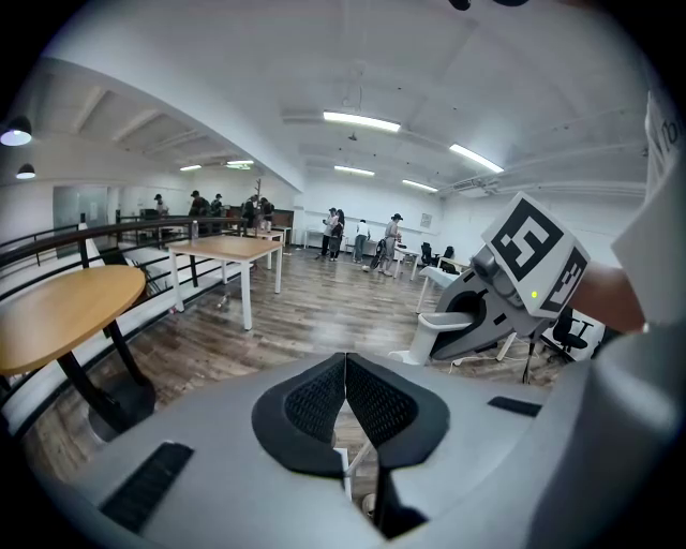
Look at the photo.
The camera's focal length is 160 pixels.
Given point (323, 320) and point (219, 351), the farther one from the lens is point (323, 320).
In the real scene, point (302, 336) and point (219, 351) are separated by 0.76 m, point to point.
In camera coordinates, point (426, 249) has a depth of 5.71 m.
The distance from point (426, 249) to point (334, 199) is 3.85 m.
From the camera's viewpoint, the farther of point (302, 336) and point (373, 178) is point (373, 178).
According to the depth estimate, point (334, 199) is 5.58 m from the camera.
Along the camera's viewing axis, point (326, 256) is 5.19 m out.
